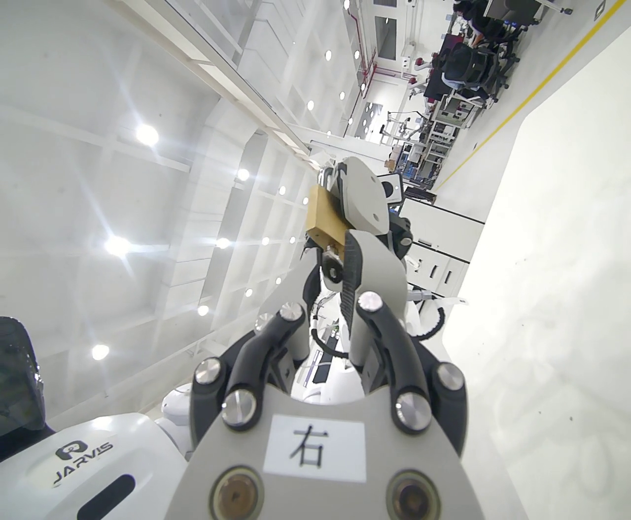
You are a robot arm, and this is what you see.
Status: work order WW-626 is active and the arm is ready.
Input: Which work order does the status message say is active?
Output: WW-626
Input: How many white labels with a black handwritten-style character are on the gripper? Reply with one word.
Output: One
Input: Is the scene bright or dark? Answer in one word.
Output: Bright
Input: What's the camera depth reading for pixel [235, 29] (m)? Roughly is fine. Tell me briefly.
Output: Measured from the camera, pixel [235, 29] is 3.6 meters away.
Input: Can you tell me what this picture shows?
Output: A robot gripper holds a gold-coloured block-like object in a large white indoor space with ceiling lights, a white surface on the right and equipment in the background.
